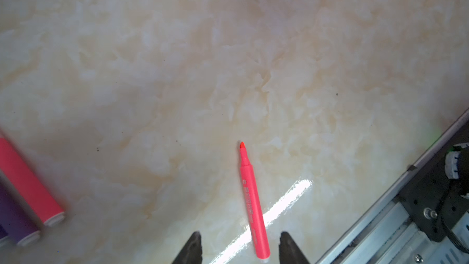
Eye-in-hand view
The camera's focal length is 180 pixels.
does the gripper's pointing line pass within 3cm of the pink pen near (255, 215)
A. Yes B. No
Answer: B
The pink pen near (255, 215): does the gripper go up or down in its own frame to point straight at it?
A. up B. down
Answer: B
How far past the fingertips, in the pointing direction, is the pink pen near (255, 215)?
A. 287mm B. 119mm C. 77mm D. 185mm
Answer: C
